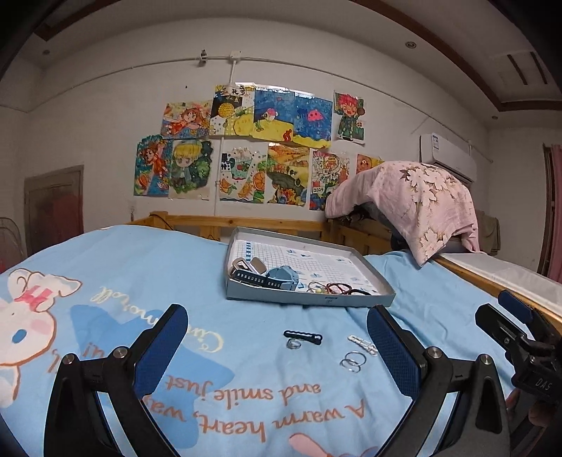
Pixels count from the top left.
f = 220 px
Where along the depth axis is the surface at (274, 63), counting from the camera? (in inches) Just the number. 40.7
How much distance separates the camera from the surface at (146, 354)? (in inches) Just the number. 2.5
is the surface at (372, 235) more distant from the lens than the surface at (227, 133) Nope
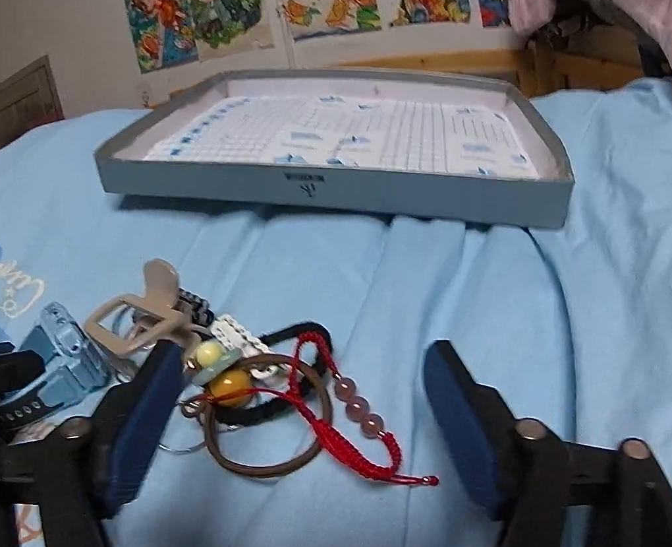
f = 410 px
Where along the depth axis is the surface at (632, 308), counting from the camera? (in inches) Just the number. 5.2
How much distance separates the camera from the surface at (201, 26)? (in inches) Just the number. 40.4
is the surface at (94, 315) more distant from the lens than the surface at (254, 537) Yep
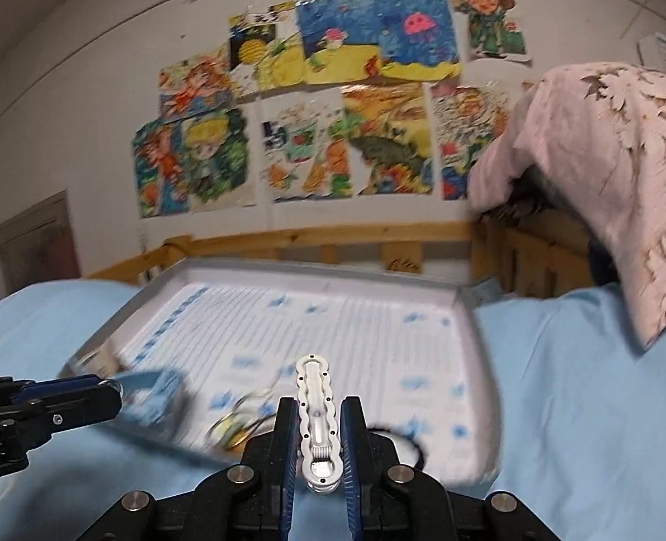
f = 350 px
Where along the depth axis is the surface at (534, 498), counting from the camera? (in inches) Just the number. 5.5
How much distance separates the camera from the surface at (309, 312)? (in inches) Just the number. 14.4
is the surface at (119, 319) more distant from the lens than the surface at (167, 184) Nope
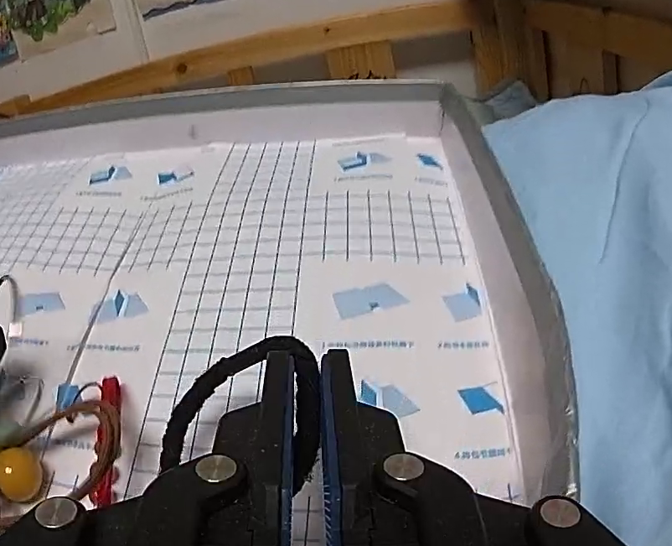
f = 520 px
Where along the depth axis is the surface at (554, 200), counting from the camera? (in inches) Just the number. 8.1
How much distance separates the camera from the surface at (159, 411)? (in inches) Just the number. 6.4
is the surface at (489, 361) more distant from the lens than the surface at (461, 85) Nope
